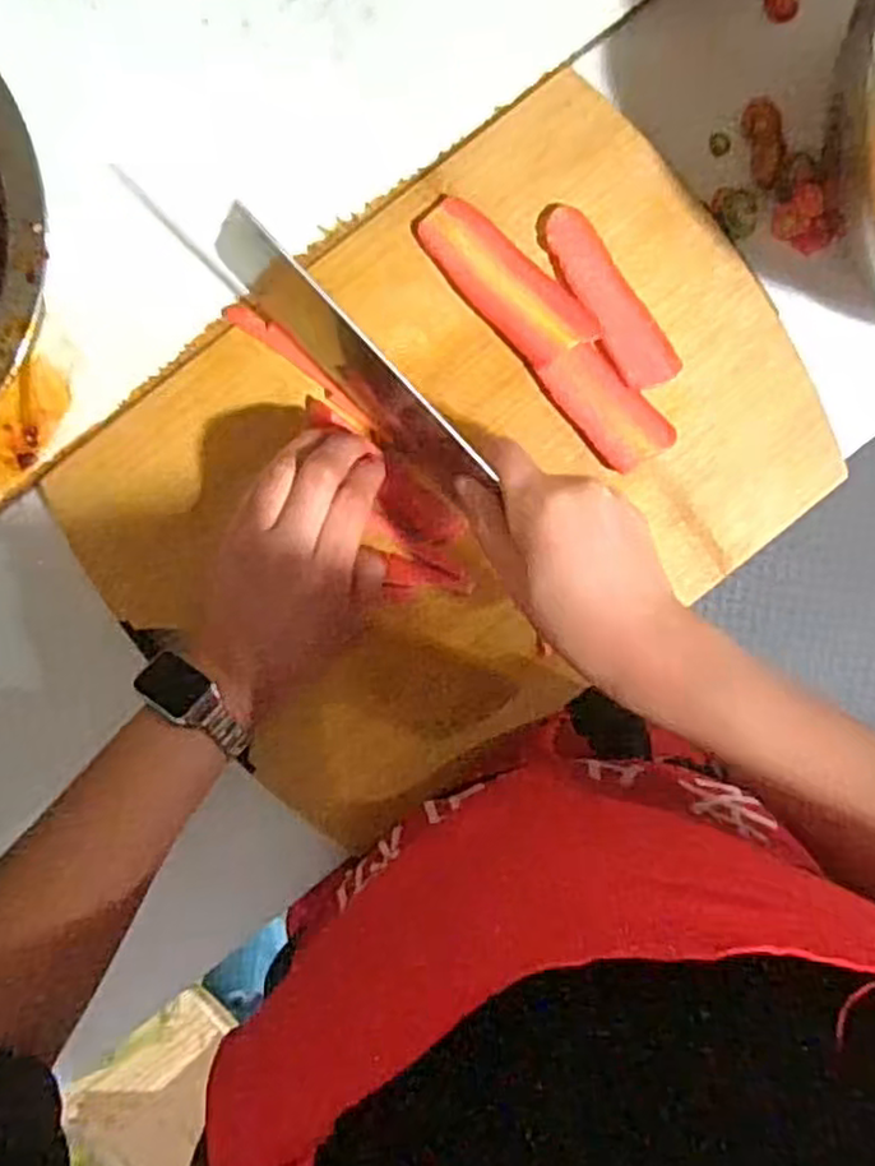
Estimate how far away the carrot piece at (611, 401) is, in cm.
47.2
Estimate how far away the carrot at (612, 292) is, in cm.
46.5
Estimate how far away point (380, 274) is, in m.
0.46
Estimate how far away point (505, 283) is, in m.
0.45
